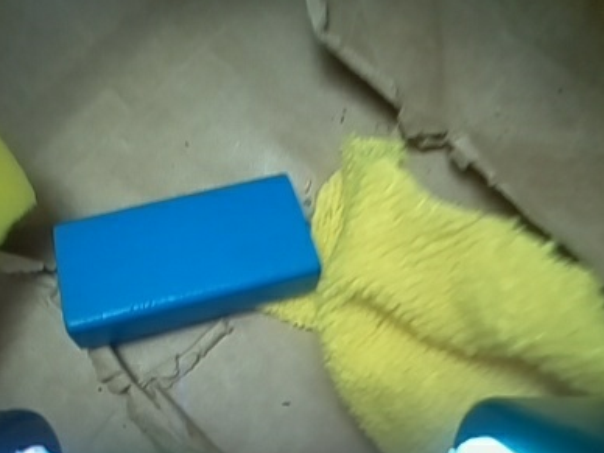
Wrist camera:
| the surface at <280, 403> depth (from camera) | 12.6 cm |
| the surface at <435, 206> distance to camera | 9.3 cm |
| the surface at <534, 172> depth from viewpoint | 15.1 cm |
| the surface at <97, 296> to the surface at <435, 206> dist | 7.5 cm |
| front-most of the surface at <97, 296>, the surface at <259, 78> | the surface at <97, 296> |
